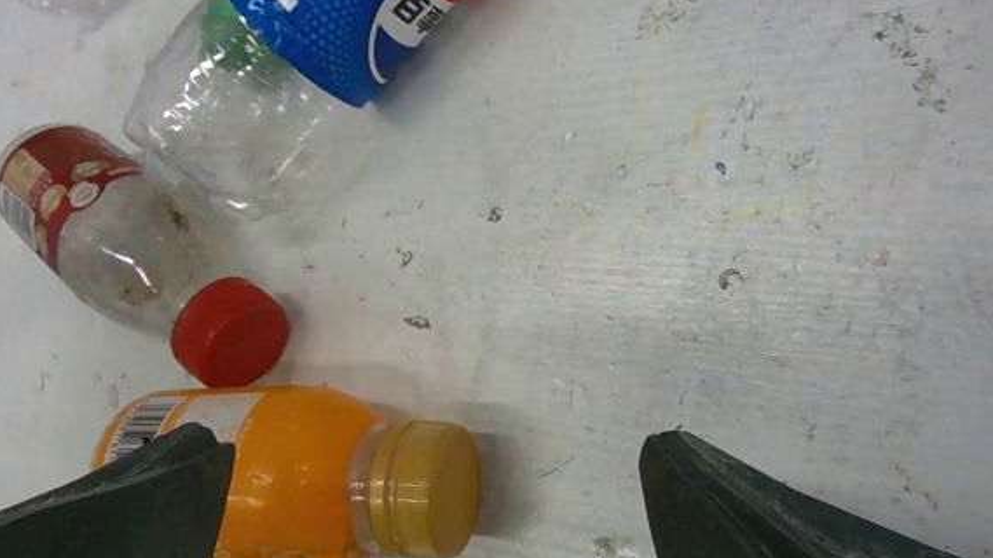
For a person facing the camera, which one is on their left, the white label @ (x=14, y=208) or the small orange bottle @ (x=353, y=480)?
the small orange bottle
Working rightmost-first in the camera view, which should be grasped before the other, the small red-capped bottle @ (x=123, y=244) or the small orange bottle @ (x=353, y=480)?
the small orange bottle
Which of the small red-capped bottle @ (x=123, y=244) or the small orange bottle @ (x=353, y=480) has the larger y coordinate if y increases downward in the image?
the small orange bottle
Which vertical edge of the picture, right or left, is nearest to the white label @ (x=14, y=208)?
left
